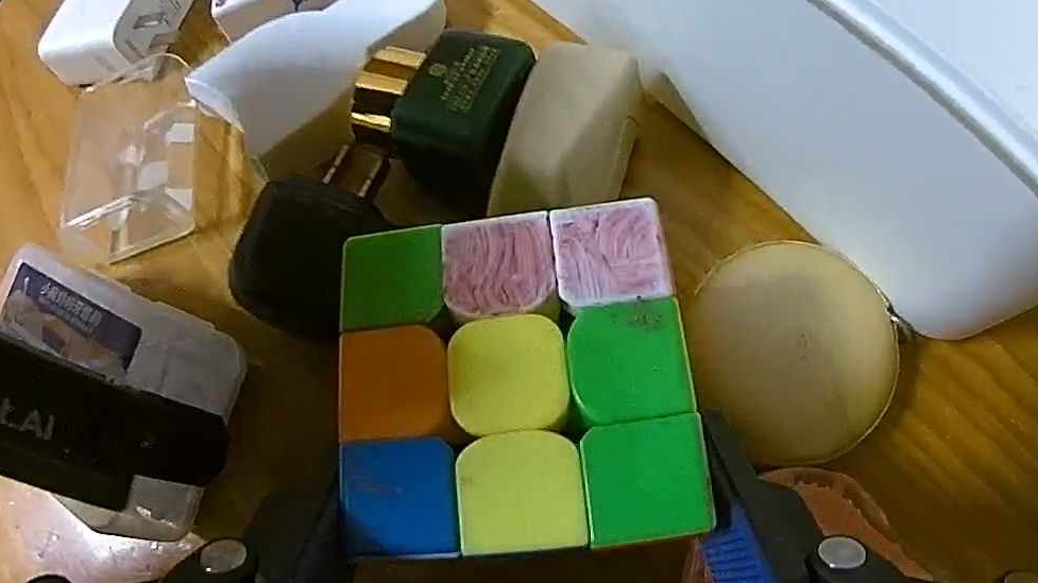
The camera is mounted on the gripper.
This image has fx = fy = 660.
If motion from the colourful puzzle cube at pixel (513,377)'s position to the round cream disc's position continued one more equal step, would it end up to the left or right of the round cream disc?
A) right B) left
A)
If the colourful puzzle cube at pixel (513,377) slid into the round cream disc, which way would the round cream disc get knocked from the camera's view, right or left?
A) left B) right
B)
